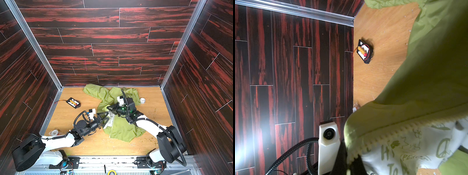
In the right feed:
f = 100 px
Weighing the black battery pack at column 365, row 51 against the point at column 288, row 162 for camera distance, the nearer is the black battery pack at column 365, row 51.
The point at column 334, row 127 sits 18 cm from the camera.
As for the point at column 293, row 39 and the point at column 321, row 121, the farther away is the point at column 321, row 121.
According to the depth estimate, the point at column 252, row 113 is 54 cm from the camera.
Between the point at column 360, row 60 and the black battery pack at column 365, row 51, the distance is 9 cm.
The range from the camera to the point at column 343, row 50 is 71 cm.
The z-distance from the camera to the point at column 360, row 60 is 55 cm.
